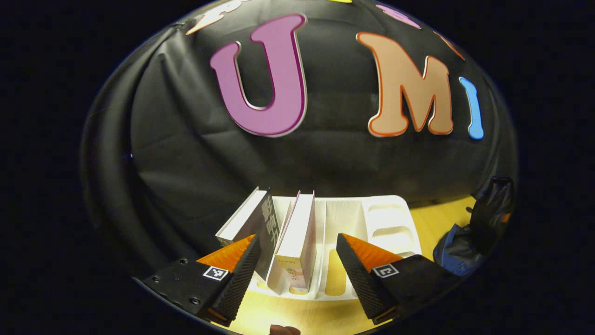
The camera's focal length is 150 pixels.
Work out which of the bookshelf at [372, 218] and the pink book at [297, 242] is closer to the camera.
The pink book
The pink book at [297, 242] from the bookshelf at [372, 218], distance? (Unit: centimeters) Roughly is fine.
17 cm
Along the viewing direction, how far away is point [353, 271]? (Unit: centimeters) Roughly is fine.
8 cm
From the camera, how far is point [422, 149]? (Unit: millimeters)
313 mm
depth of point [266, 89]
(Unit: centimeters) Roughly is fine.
28 cm
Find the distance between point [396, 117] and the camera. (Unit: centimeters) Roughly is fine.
27 cm
